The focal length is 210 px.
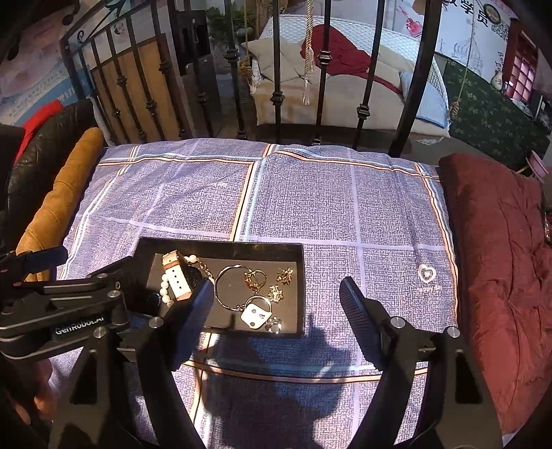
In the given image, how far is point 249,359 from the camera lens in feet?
0.604

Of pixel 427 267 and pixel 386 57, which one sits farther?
pixel 386 57

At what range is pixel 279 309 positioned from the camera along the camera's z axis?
0.713ft

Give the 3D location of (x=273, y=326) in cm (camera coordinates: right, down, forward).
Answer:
(-0.2, 10.9, 20.5)

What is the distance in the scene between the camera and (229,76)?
4.841ft

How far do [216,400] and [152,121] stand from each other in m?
0.827

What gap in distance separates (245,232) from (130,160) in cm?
33.6

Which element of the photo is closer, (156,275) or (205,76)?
(156,275)

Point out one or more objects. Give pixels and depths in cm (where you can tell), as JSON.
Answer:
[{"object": "dark red cushion", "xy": [500, 259]}, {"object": "white earring card", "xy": [254, 314], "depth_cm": 20.9}, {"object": "white strap", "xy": [176, 276], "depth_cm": 18.1}, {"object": "thin hoop", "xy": [228, 287]}, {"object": "black tray", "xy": [221, 246], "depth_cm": 22.7}]

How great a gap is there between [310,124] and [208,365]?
1016mm

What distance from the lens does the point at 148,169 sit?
348 millimetres

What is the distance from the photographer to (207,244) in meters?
0.225

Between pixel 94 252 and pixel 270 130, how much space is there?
3.090ft

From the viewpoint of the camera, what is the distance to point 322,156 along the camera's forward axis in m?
0.351

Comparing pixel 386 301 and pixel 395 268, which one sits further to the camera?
pixel 395 268

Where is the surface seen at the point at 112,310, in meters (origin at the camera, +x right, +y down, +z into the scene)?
(-0.080, 0.043, 0.075)

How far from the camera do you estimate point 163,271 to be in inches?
9.42

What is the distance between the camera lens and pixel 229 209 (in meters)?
0.296
